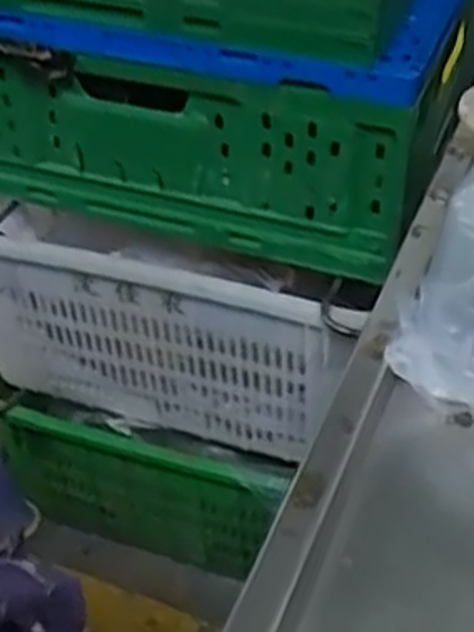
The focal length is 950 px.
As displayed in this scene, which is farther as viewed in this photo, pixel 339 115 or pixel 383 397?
pixel 339 115

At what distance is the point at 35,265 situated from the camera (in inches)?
41.16

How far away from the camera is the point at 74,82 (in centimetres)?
94.3

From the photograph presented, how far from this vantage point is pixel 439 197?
2.219 ft

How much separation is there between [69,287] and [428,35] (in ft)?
1.52

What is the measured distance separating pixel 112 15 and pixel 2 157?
0.25 metres

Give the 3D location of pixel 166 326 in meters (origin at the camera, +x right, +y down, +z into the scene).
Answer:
(-0.078, 0.011, 1.044)

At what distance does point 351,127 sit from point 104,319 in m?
0.38

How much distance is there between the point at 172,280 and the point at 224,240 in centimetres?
7.3

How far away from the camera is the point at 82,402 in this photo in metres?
1.19

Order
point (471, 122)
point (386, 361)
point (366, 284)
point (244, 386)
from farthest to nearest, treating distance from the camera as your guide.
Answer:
point (244, 386), point (366, 284), point (471, 122), point (386, 361)

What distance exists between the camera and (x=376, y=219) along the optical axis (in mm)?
913

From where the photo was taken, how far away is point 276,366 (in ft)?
3.37

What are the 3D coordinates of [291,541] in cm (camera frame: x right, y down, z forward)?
(2.6, 11.0, 47.4)

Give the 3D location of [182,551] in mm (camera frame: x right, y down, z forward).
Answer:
(-75, 321, 1319)

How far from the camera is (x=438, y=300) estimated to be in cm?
57.4

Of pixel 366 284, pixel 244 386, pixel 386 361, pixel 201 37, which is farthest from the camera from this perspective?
pixel 244 386

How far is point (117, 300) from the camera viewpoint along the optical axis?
3.414 ft

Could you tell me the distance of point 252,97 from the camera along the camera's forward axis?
867mm

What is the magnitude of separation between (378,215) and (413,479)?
36.2cm

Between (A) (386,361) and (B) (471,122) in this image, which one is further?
(B) (471,122)

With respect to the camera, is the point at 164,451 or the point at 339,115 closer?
the point at 339,115

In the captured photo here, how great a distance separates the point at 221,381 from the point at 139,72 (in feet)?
1.20
